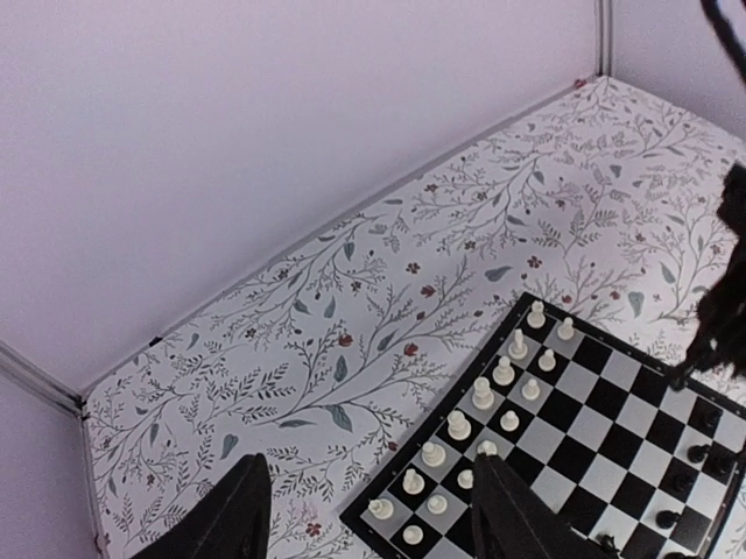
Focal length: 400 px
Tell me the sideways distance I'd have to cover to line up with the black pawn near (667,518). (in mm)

232 millimetres to the right, approximately.

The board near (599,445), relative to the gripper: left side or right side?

The answer is right.

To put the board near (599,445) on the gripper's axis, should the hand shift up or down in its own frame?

Shift down.

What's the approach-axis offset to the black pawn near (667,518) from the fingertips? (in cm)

4.5 centimetres or so.

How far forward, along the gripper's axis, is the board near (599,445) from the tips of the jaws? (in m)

About 0.122 metres along the axis.

